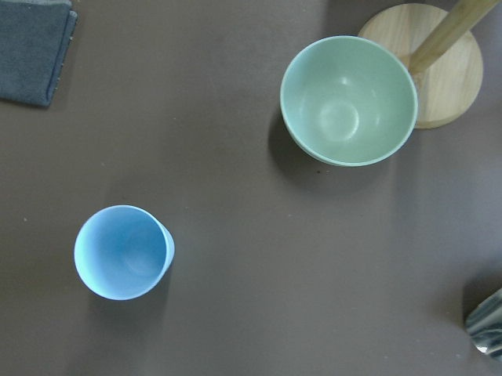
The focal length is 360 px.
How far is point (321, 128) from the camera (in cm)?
40.0
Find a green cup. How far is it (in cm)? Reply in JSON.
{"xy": [349, 101], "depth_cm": 40.0}
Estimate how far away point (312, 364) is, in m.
0.366
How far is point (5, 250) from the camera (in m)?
0.376
